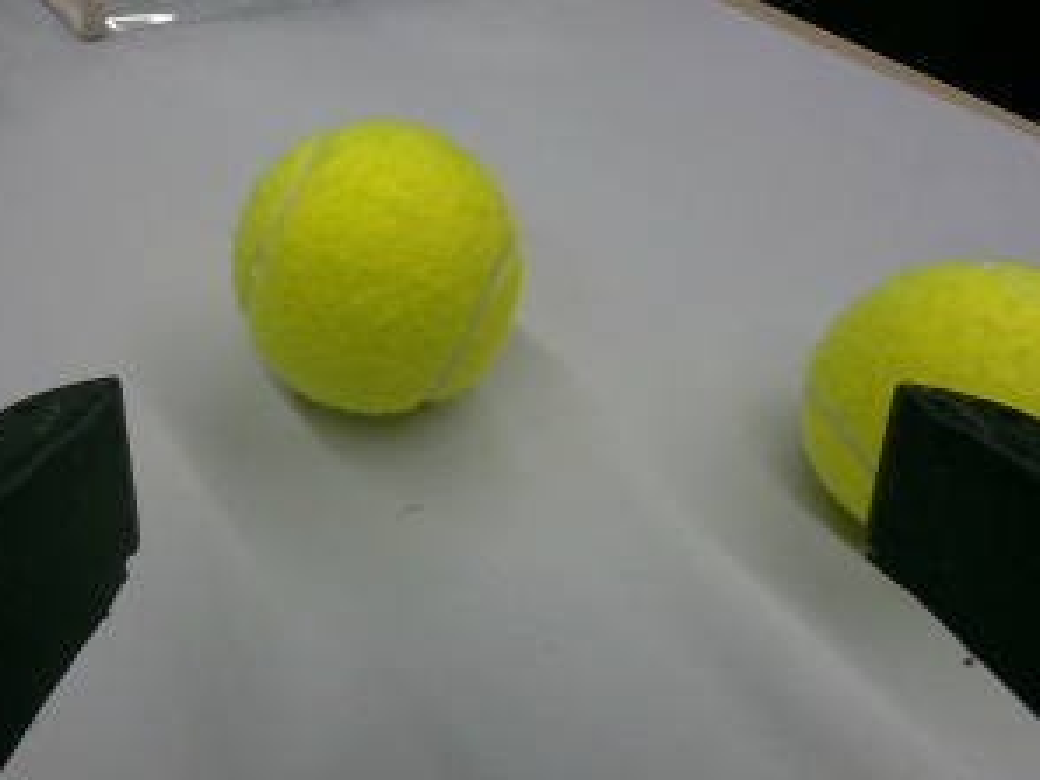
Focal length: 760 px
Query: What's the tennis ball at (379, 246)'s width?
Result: 0.059 m
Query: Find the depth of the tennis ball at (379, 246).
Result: 0.147 m
